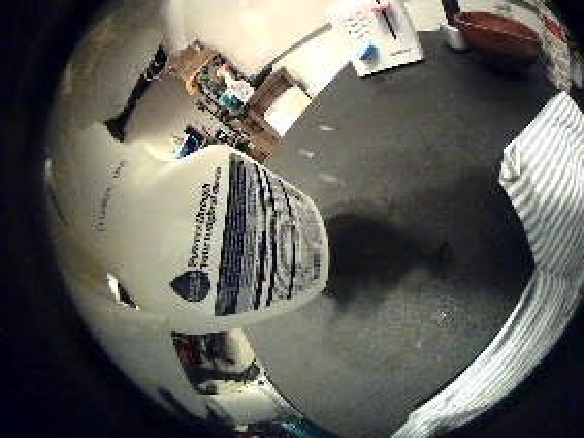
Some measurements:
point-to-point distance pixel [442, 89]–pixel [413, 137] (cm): 12
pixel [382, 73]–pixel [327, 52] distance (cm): 62
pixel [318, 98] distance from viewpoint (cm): 34
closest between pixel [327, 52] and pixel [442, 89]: pixel [442, 89]
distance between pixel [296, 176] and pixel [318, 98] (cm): 27
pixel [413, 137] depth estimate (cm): 14
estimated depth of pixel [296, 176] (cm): 28
